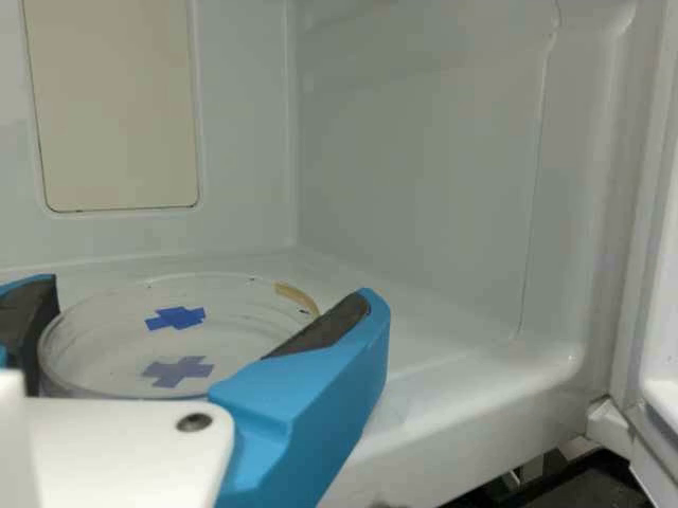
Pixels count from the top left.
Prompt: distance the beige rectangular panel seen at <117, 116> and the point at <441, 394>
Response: 294 millimetres

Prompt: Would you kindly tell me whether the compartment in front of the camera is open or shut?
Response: It is open.

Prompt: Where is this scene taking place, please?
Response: Inside a white, microwave-like compartment.

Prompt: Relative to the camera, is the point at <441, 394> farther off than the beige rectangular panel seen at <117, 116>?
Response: no

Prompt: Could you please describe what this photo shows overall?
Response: A gripper with blue and dark grey fingers is around a round, clear dish inside a white compartment that looks like a microwave. Blue cross-shaped marks can be seen at the dish, and a beige rectangular panel is set into the wall behind it.

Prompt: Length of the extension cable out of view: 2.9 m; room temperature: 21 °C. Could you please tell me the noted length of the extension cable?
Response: 2.9 m

